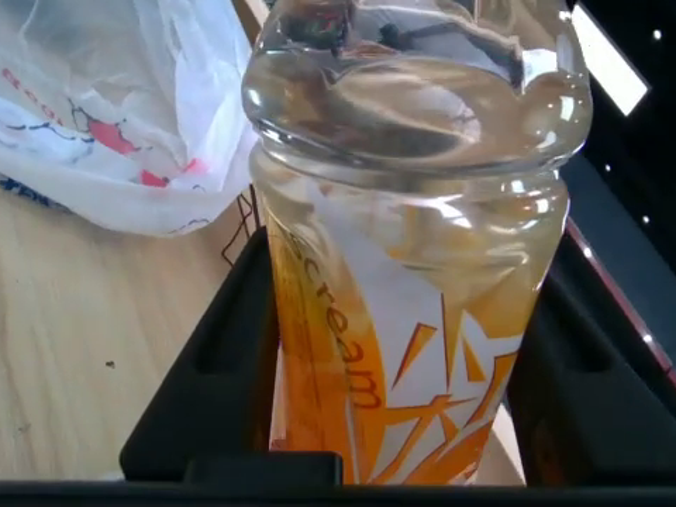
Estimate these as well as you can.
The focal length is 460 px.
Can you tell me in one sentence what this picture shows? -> A clear bottle with an orange and white label sits between black gripper fingers, with a white plastic bag on a light wooden surface to the left and a dark area on the right.
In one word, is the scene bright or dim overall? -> Bright
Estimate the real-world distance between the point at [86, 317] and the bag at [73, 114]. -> About 7.7 in.
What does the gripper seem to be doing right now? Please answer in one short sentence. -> It seems to be gripping or closing around a clear plastic bottle with an orange and white label.
